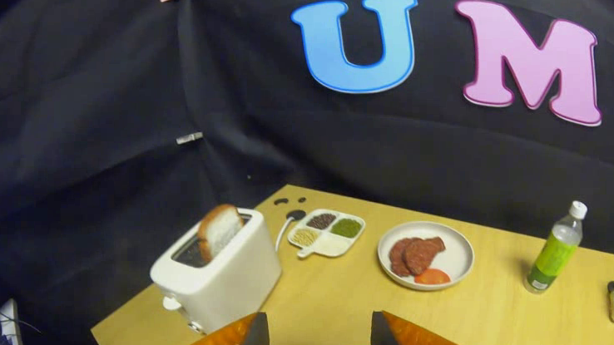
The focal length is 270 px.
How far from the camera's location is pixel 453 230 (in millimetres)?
517

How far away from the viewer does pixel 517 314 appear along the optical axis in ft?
0.997

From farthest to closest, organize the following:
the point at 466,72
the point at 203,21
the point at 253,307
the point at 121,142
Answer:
the point at 203,21
the point at 121,142
the point at 466,72
the point at 253,307

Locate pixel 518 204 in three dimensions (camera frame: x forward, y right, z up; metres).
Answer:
(0.526, 0.525, -0.069)

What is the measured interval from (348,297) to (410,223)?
0.806 ft

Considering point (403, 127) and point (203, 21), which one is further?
point (203, 21)

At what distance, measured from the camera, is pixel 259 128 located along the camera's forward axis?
885 mm

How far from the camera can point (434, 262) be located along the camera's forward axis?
474mm

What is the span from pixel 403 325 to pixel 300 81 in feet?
2.363

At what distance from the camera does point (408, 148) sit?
2.118 ft

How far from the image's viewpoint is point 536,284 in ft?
1.066

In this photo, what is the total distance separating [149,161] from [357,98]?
682mm

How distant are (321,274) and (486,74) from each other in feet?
1.960

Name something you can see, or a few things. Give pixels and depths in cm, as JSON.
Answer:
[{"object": "toast", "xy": [219, 229], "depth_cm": 37.7}, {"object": "toaster", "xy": [218, 273], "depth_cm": 32.9}]

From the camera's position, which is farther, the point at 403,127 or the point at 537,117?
the point at 403,127

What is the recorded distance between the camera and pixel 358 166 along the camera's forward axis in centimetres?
75.5

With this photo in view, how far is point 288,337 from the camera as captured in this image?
1.189 ft

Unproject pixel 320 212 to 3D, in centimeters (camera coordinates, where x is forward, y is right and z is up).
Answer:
(69.1, 3.5, -11.7)
